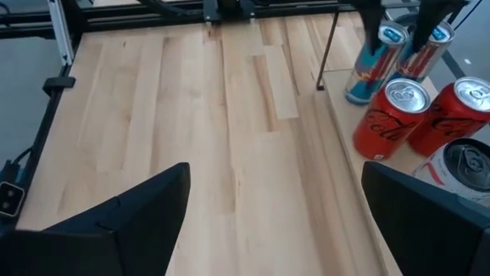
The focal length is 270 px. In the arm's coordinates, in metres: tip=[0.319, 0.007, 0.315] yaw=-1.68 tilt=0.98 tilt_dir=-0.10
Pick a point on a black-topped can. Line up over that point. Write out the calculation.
Black-topped can: pixel (464, 169)
Spot straight below the gripper: below the picture
Error right in the picture ≈ 0.178 m
Error up in the picture ≈ 0.062 m
Picture right, in the arm's axes = (cos(yaw), sin(yaw)) = (cos(-1.68), sin(-1.68)) = (-0.109, -0.994)
Picture up, in the arm's axes = (-sin(yaw), cos(yaw)) = (0.994, -0.109)
Move = error right * picture right + error up * picture up = 0.178 * (-0.109, -0.994) + 0.062 * (0.994, -0.109) = (0.042, -0.184) m
Target = tip + move = (0.319, 0.007) + (0.042, -0.184) = (0.361, -0.177) m
Distance to move = sqrt(0.042^2 + (-0.184)^2) = 0.189 m
Already lined up (within 0.02 m)? 0.189 >= 0.02, so no
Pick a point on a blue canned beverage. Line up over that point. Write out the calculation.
Blue canned beverage: pixel (373, 66)
Spot straight below the gripper: below the picture
Error right in the picture ≈ 0.162 m
Error up in the picture ≈ 0.255 m
Picture right, in the arm's axes = (cos(yaw), sin(yaw)) = (cos(-1.68), sin(-1.68)) = (-0.109, -0.994)
Picture up, in the arm's axes = (-sin(yaw), cos(yaw)) = (0.994, -0.109)
Move = error right * picture right + error up * picture up = 0.162 * (-0.109, -0.994) + 0.255 * (0.994, -0.109) = (0.236, -0.189) m
Target = tip + move = (0.319, 0.007) + (0.236, -0.189) = (0.555, -0.182) m
Distance to move = sqrt(0.236^2 + (-0.189)^2) = 0.302 m
Already lined up (within 0.02 m)? 0.302 >= 0.02, so no
